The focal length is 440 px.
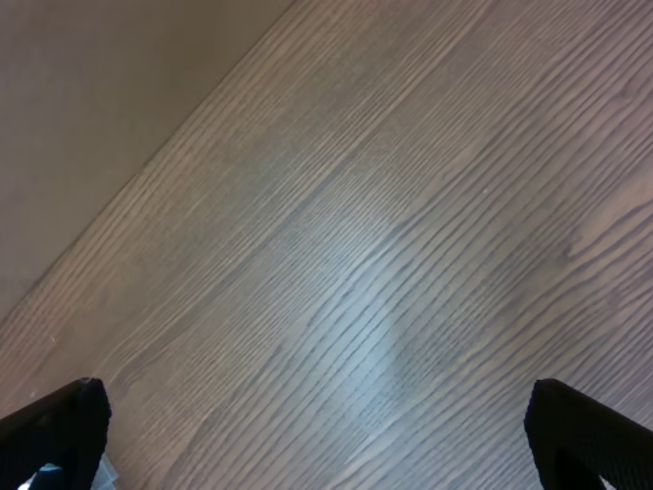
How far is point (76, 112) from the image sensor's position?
15.37 inches

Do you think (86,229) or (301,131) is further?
(86,229)

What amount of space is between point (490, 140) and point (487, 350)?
0.192 metres

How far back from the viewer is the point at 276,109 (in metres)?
0.470

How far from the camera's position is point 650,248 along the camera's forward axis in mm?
377

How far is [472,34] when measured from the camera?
1.429 ft

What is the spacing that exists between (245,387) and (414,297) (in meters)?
0.188

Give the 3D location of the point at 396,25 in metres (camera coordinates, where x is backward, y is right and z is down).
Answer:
(-0.454, 0.072, -0.226)

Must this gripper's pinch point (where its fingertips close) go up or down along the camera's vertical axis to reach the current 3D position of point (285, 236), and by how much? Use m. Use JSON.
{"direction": "up", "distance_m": 0.043}

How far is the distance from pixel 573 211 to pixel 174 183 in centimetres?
39.8

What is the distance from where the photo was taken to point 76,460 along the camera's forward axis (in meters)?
0.083

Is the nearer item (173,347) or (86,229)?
(173,347)

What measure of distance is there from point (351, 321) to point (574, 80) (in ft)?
0.993

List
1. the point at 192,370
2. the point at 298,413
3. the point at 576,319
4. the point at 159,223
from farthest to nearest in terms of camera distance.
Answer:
1. the point at 159,223
2. the point at 192,370
3. the point at 298,413
4. the point at 576,319

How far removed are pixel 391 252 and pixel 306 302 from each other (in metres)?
0.095

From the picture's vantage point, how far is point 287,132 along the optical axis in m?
0.463

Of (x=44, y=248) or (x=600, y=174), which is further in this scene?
(x=44, y=248)

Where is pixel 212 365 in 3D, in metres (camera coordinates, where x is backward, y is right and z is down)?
(-0.446, -0.116, 0.123)

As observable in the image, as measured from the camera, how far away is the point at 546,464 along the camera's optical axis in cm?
8.9

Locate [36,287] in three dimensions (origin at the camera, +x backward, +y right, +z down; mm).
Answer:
(-504, -343, 51)

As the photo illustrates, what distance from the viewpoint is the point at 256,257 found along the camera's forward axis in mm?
452

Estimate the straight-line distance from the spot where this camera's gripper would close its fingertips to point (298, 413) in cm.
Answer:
35.1

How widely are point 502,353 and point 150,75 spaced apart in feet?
1.368

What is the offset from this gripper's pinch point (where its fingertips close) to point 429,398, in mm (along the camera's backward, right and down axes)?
(-303, 95, 102)

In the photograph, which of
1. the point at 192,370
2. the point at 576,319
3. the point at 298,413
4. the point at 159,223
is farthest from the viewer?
the point at 159,223

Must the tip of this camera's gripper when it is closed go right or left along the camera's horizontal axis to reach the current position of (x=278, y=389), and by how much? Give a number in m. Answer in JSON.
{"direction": "left", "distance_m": 0.044}

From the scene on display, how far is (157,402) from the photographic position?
45.3cm
